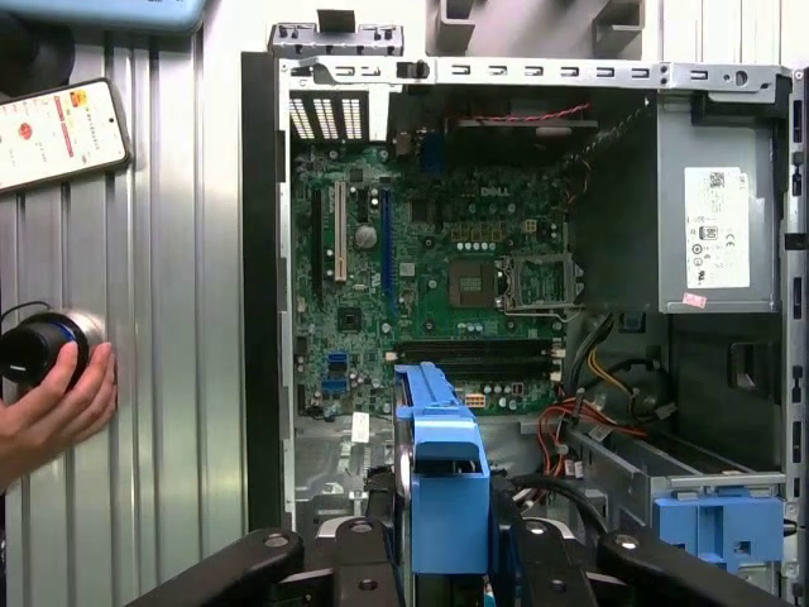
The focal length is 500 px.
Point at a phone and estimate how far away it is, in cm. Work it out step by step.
Pixel: (63, 133)
Opposite edges: (48, 91), (68, 180)
Size in pixels = sqrt((68 - 48)^2 + (180 - 91)^2) = 91 px
True size ≈ 8.0 cm
Distance from the camera = focal length * true size / size in pixels = 500 * 8.0 / 91 = 44.0 cm
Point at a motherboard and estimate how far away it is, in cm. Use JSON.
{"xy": [443, 266], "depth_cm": 45.1}
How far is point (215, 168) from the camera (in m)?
0.46
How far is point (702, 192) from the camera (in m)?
0.32
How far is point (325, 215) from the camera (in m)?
0.44
